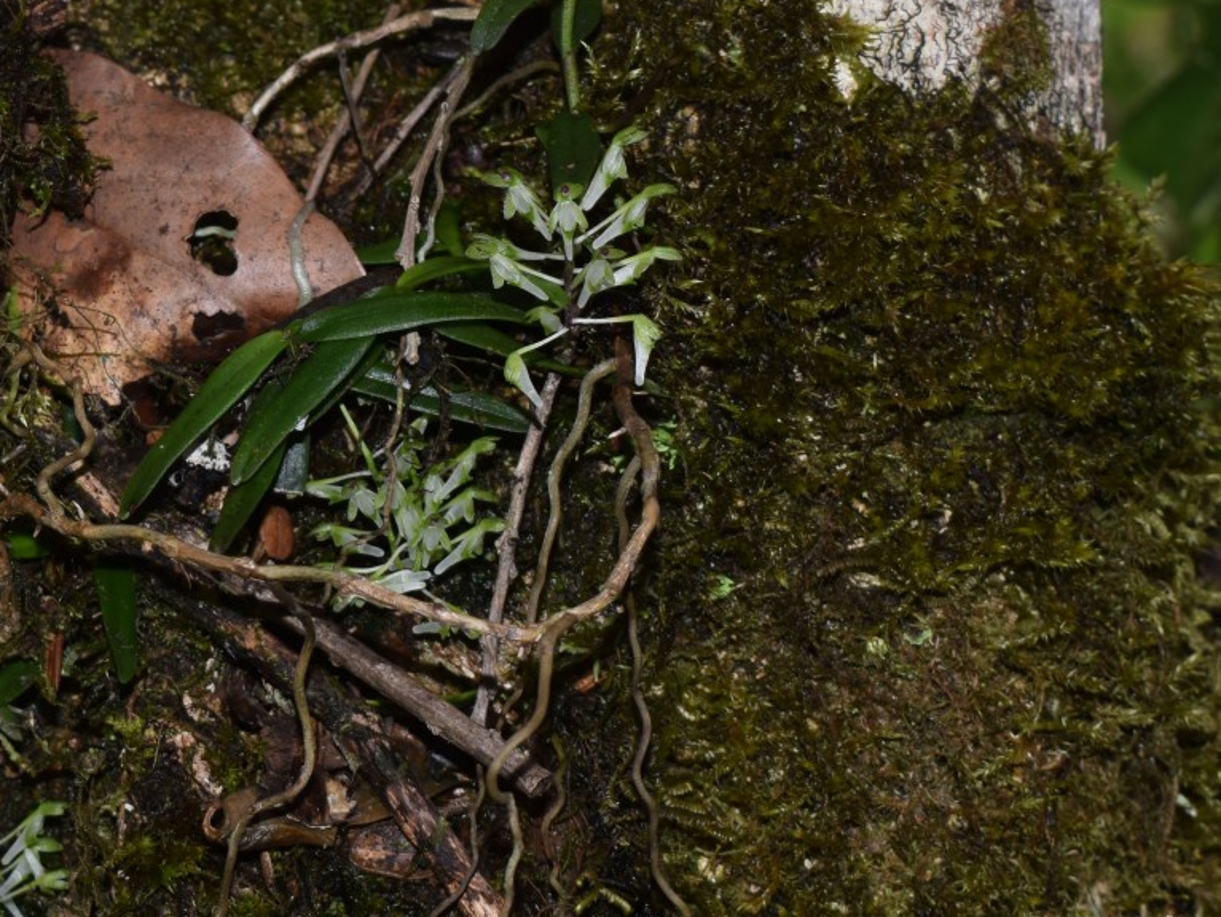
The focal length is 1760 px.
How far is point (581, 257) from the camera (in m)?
0.294
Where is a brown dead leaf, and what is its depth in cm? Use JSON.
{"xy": [142, 236], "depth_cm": 30.4}
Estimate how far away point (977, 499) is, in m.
0.291
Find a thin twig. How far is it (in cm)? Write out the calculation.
Location: (386, 681)
Opposite edges: (80, 477), (545, 788)
Apparent span = √((545 - 80)² + (788 - 477)²) = 559 px
True span ≈ 9.0 cm
Depth = focal length × true span / apparent span = 1760 × 9.0 / 559 = 28.3 cm
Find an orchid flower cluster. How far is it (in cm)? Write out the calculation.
Location: (574, 254)
Opposite edges: (533, 401), (617, 133)
Apparent span = √((617 - 533)² + (401 - 133)²) = 281 px
True span ≈ 4.6 cm
Depth = focal length × true span / apparent span = 1760 × 4.6 / 281 = 28.8 cm
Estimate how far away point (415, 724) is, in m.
0.291
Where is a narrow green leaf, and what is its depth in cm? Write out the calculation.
Location: (399, 314)
Opposite edges: (290, 329), (520, 311)
Apparent span = √((520 - 290)² + (329 - 311)²) = 231 px
True span ≈ 3.7 cm
Depth = focal length × true span / apparent span = 1760 × 3.7 / 231 = 28.2 cm
